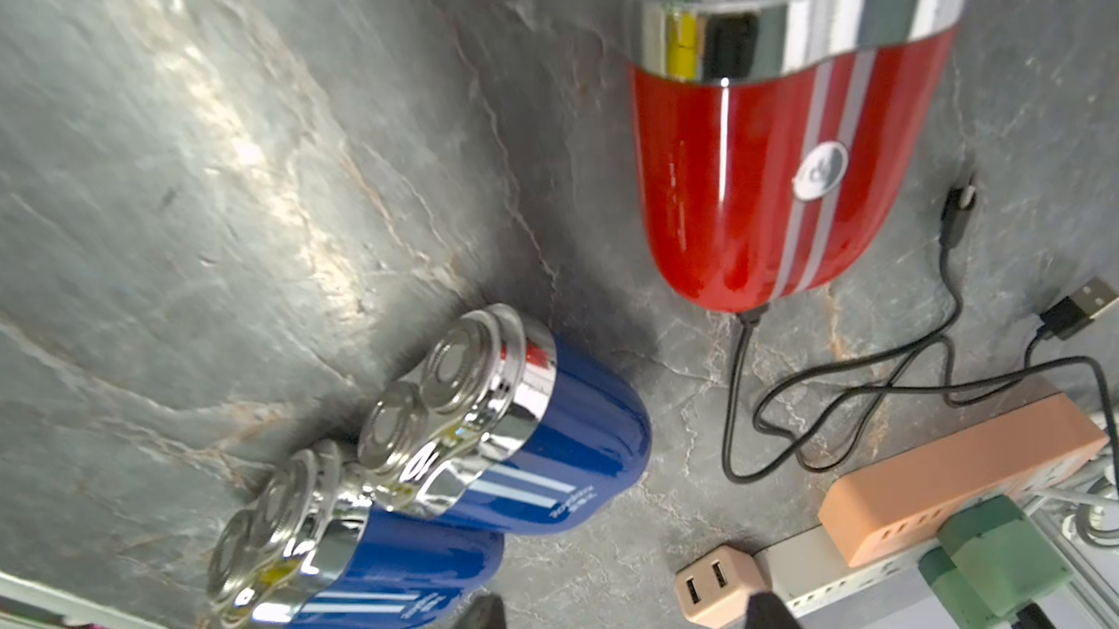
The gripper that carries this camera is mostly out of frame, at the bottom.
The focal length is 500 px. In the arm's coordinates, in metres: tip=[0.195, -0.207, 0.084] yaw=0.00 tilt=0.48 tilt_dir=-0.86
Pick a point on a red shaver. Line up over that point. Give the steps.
Red shaver: at (766, 150)
Spot straight below the gripper: (563, 448)
Gap right in the image ≈ 0.041 m
Gap up in the image ≈ 0.062 m
Image right, in the arm's axes = (cos(yaw), sin(yaw)) = (cos(0.00), sin(0.00)) = (1.000, 0.000)
Image up, in the arm's axes = (-sin(yaw), cos(yaw)) = (0.000, 1.000)
Move = gap right × image right + gap up × image up = 0.041 × (1.000, 0.000) + 0.062 × (0.000, 1.000) = (0.041, 0.062) m
New position = tip + move = (0.195, -0.207) + (0.041, 0.062) = (0.236, -0.145) m
Distance to move = √(0.041² + 0.062²) = 0.074 m
Lined up before the move (within 0.02 m)? 0.074 ≥ 0.02, so no
